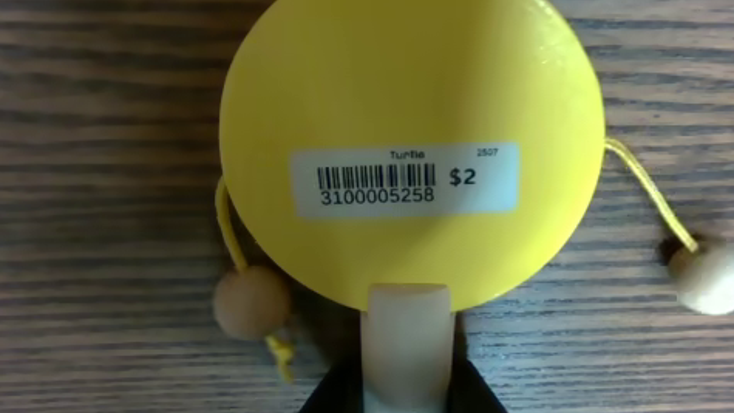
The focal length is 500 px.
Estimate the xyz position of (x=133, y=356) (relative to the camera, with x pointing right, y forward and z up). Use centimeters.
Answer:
(-4.4, 9.8, -2.8)

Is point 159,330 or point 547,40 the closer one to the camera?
point 547,40

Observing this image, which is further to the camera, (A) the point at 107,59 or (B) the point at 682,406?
(B) the point at 682,406

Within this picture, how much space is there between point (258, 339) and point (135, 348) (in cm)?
2.3

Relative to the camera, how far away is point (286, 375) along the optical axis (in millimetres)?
97

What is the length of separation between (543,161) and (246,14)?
1.77 inches

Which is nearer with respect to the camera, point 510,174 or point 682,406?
point 510,174

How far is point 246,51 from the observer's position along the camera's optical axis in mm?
63

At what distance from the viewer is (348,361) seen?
9.0cm

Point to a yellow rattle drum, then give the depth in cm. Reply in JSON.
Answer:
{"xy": [413, 104], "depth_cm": 6.3}

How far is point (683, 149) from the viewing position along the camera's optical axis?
7.5cm

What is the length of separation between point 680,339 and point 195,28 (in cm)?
10.1

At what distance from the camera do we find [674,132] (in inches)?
2.92

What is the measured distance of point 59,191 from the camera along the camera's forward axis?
0.083 meters

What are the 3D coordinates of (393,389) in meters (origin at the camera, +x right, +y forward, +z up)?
(0.004, 0.080, -0.029)

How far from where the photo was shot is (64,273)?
90 millimetres

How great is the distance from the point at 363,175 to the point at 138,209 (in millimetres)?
41

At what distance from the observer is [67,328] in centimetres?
9.6
